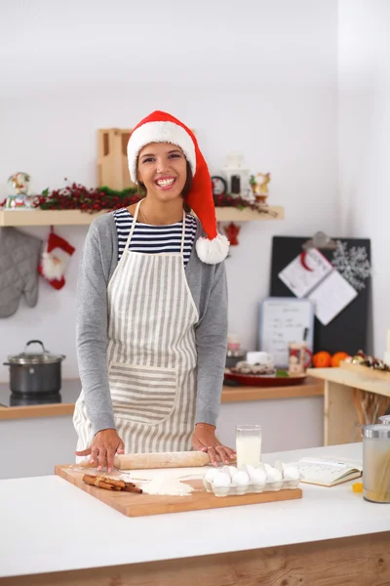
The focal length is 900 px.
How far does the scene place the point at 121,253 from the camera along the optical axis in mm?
2363

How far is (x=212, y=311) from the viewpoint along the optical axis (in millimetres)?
2406

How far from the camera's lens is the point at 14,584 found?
5.00ft

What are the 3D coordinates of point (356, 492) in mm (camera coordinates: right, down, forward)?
(341, 421, 1896)

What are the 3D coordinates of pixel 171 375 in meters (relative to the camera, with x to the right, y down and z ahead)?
(-0.06, 0.22, 2.39)

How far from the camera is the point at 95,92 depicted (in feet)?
13.1

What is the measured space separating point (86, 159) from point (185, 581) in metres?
2.64

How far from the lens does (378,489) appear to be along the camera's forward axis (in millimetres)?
1804

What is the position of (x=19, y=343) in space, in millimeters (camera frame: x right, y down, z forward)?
(-760, 218, 3895)

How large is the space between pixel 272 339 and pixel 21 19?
5.98 feet

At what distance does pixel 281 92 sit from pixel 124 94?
2.56 feet

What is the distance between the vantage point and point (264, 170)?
4.29m

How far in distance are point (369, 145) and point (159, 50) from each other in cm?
106

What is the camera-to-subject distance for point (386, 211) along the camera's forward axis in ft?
13.3

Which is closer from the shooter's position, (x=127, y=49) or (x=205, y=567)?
(x=205, y=567)

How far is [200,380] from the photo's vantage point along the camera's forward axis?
238 cm

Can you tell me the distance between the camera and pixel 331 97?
439cm

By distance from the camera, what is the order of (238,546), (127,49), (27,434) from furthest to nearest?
(127,49), (27,434), (238,546)

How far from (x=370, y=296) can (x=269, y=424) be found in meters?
0.84

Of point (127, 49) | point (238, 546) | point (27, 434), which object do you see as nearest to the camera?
point (238, 546)

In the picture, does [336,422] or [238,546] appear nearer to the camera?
[238,546]

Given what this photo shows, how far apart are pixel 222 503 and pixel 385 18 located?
285 centimetres

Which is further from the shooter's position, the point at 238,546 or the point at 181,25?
the point at 181,25
